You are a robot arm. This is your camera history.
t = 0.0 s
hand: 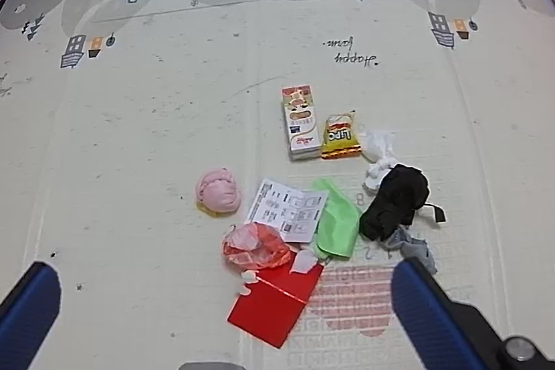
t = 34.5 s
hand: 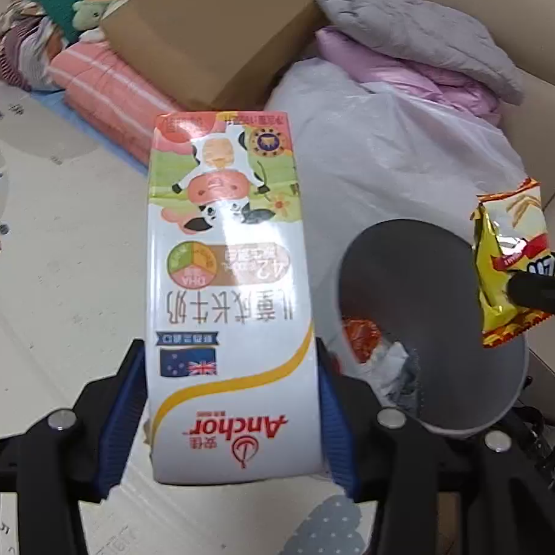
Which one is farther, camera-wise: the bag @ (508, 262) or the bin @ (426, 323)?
The bin
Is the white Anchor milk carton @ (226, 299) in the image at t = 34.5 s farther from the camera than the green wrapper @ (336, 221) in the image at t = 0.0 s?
Nope
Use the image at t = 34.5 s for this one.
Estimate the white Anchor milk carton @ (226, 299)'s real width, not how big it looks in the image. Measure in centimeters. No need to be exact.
5 cm
